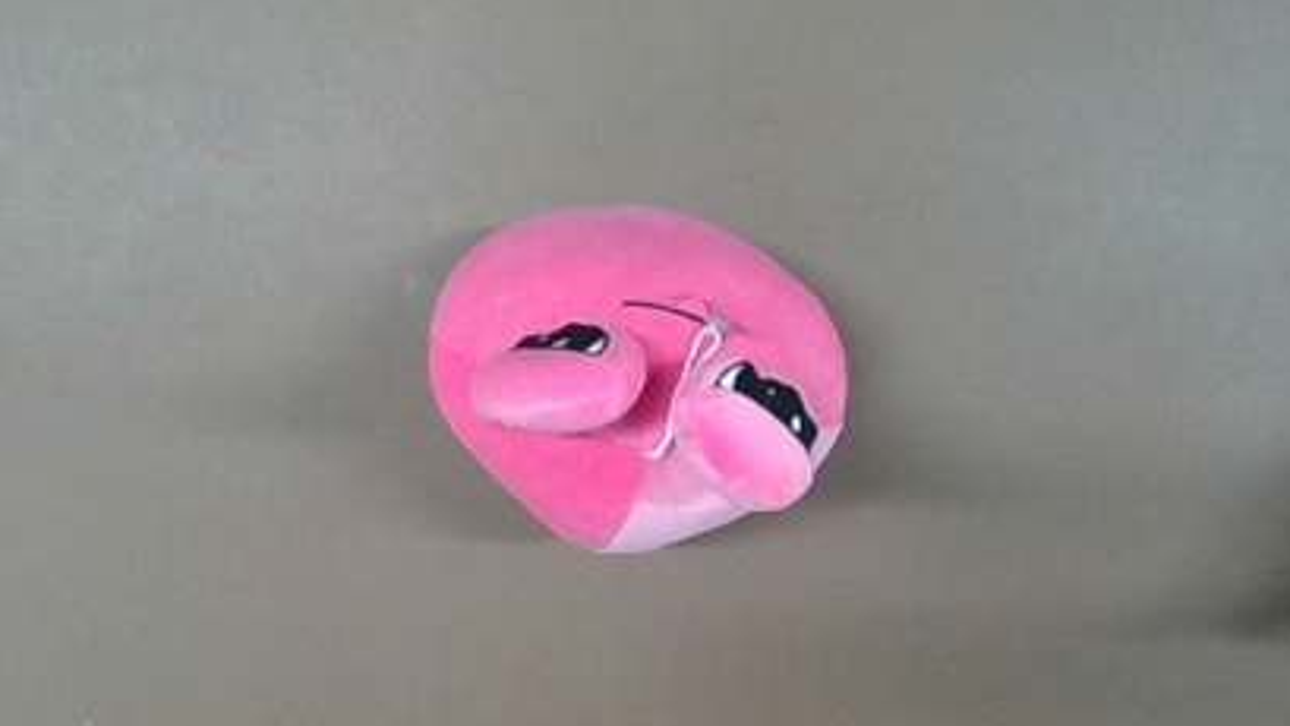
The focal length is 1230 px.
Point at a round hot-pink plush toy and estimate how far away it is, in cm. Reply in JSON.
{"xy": [632, 364], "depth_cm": 43.0}
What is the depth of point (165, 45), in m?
0.59
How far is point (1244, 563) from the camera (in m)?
0.62
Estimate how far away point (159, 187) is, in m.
0.60
